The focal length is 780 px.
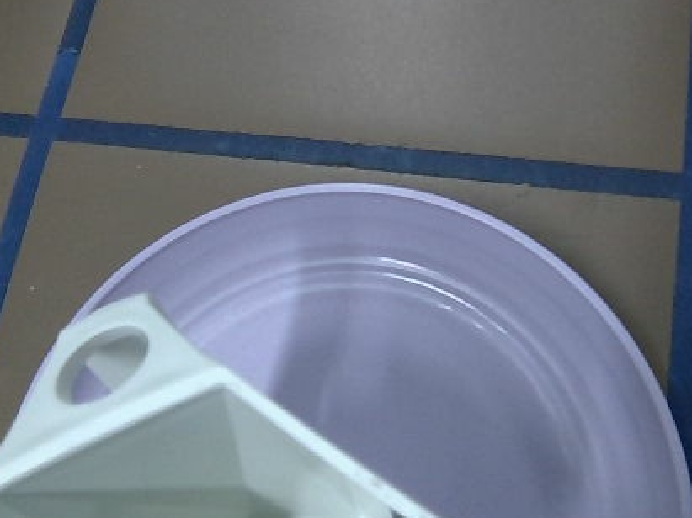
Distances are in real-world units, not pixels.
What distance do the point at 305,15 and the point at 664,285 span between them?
0.17m

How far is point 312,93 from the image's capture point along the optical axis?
0.29m

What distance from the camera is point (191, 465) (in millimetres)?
171

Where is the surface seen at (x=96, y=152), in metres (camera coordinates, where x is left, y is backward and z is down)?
(0.094, -0.300, -0.040)

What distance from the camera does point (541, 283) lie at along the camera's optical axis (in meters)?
0.23

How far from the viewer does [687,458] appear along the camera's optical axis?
0.753ft

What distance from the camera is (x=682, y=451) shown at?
0.698 ft

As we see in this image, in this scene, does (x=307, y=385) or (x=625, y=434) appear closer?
(x=625, y=434)

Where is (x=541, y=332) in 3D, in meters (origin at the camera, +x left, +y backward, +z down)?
(-0.060, -0.236, 0.022)

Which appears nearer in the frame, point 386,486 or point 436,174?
point 386,486

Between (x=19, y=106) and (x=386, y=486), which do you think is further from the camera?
(x=19, y=106)

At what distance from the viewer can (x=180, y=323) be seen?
0.26m

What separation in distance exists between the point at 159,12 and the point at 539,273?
186mm

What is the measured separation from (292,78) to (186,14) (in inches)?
2.14

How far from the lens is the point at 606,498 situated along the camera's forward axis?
0.721 ft

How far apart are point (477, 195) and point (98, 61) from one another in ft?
0.52

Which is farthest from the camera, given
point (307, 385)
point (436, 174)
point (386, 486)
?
point (436, 174)

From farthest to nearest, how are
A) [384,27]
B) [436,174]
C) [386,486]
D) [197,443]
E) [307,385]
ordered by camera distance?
[384,27]
[436,174]
[307,385]
[197,443]
[386,486]

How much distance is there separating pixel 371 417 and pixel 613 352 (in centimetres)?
7.6

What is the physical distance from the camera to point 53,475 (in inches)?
5.98

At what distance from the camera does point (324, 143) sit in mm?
284

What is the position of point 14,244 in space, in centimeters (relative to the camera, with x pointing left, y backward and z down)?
(12.2, -29.2, -0.5)

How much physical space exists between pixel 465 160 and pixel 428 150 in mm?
14
